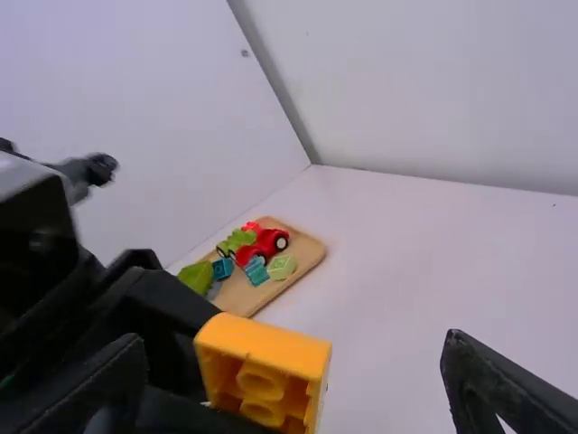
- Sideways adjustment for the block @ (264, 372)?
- left by 0.3 inches
